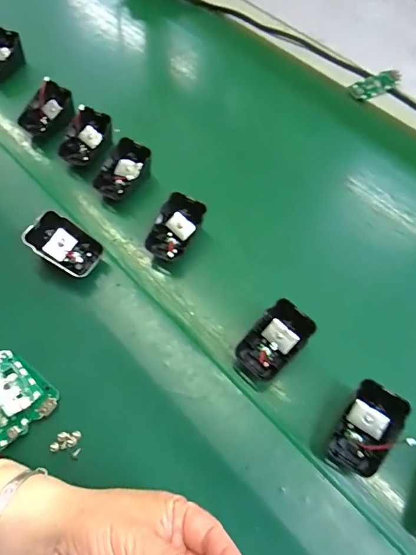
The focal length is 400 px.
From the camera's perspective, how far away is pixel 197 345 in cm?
37.9

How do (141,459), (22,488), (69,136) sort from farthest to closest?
(69,136), (141,459), (22,488)

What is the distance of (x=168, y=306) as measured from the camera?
405mm

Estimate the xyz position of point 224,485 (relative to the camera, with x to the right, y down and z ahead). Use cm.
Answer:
(1.3, 16.8, 32.7)

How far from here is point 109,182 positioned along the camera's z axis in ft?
1.491

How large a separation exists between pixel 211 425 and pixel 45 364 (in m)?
0.160

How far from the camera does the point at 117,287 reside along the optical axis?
40.5 cm

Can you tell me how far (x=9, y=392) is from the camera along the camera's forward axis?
0.347m

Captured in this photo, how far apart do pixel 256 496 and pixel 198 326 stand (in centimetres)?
15.1

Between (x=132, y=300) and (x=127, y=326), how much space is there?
2.9 cm

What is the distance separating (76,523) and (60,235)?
25.7cm

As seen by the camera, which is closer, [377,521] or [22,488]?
[22,488]

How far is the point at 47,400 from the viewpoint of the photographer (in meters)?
0.346

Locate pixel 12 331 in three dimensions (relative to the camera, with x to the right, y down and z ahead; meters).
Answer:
(-0.185, 0.051, 0.382)

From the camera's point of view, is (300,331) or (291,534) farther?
(300,331)

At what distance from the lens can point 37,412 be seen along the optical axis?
34.3 centimetres

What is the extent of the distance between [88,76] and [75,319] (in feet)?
3.400

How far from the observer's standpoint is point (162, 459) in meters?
0.338

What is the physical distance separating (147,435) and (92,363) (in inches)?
3.20

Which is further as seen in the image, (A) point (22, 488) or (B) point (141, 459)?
(B) point (141, 459)

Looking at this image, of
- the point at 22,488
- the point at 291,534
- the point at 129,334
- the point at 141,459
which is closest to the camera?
the point at 22,488

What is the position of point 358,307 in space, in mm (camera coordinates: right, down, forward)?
(323, 65, 868)

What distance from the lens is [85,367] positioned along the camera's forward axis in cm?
36.9
